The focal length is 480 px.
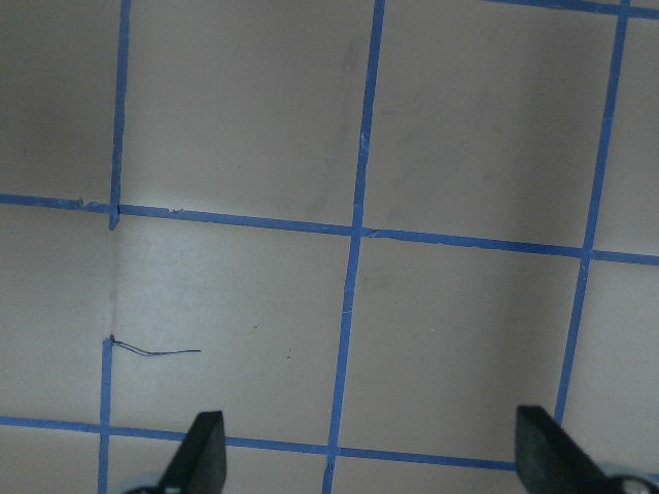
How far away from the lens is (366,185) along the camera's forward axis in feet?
1.584

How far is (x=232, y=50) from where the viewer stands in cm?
46.6

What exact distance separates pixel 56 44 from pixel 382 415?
1.650 feet

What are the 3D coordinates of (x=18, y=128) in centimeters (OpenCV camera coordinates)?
(-31.8, -11.6, 47.4)

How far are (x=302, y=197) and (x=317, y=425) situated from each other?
24.7 centimetres

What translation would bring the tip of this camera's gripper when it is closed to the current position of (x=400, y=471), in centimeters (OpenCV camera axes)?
(6.0, 19.1, 36.2)

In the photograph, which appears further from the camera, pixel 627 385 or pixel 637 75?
pixel 627 385

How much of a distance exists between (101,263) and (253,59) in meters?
0.260

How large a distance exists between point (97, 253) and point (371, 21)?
0.362 m

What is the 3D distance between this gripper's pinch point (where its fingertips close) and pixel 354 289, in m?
0.337

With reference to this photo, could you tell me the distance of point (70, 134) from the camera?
47.5 centimetres

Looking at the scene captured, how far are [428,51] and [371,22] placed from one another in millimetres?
63

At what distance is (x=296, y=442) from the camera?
517 millimetres

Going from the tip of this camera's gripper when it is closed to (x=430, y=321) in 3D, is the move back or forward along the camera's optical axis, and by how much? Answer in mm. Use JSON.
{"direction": "forward", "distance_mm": 341}

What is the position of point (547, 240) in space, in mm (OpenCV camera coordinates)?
(218, -4, 491)

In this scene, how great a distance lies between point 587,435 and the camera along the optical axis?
1.698 ft

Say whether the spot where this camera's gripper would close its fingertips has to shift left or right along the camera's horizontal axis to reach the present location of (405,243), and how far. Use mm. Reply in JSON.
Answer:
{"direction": "right", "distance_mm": 61}

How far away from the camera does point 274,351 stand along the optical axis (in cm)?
50.4

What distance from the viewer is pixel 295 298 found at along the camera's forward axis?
1.631ft

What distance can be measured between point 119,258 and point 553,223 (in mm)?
448

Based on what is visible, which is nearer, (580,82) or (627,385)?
(580,82)

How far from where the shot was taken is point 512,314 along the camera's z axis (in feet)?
1.642

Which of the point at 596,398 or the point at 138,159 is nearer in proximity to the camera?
the point at 138,159

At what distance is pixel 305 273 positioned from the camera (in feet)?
1.621

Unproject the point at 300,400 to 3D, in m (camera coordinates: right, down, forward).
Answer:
(-0.038, 0.169, 0.511)
